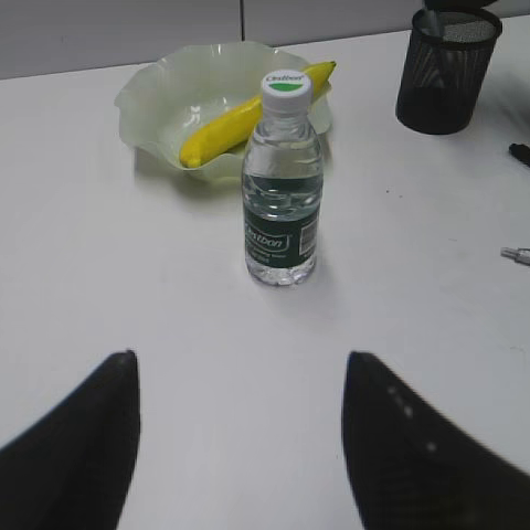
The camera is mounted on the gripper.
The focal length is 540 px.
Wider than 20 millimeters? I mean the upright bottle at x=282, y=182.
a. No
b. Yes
b. Yes
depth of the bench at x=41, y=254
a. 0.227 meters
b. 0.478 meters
b. 0.478 meters
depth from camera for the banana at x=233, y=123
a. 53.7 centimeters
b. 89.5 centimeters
a. 53.7 centimeters
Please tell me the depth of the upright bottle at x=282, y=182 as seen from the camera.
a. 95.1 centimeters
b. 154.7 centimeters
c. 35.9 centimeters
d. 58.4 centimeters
c. 35.9 centimeters
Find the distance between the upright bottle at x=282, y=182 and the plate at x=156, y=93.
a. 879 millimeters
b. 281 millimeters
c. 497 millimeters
b. 281 millimeters
